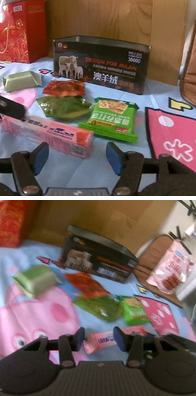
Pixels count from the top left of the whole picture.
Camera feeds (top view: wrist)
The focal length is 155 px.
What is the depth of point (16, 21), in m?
0.365
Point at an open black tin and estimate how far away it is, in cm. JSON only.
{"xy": [101, 64], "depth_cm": 27.5}
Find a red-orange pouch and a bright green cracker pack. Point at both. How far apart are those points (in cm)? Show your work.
Red-orange pouch: pixel (64, 87), depth ≈ 26.2 cm
Bright green cracker pack: pixel (112, 118), depth ≈ 18.1 cm
Gap in the image plane ≈ 7.9 cm
Depth gap = 26.2 − 18.1 = 8.1 cm
Straight-line distance = √(gap in the image plane² + depth gap²) = √(7.9² + 8.1²) = 11.3 cm
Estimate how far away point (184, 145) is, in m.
0.158
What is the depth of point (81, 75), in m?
0.306
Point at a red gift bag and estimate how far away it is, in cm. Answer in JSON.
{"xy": [16, 31], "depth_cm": 38.3}
